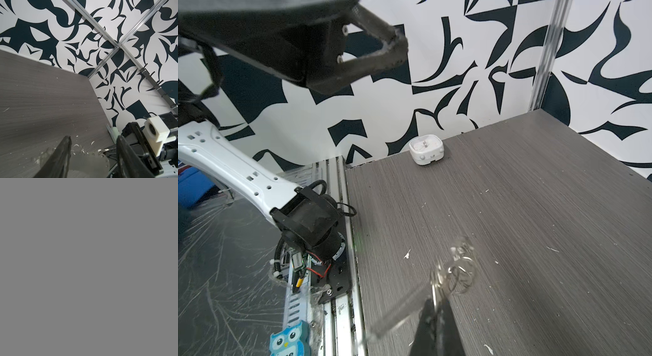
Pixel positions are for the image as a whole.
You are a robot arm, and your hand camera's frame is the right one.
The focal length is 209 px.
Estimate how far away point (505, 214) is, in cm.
47.6
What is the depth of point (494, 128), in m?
0.709
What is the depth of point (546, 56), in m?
0.693
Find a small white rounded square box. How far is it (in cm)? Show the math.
Position in the image: (426, 150)
Edges: (411, 154), (443, 144)
Size in pixels = sqrt((443 - 411)^2 + (154 - 144)^2) = 34 px
Physical size: about 9.5 cm
Distance = focal length * physical size / size in pixels = 209 * 9.5 / 34 = 58.4 cm
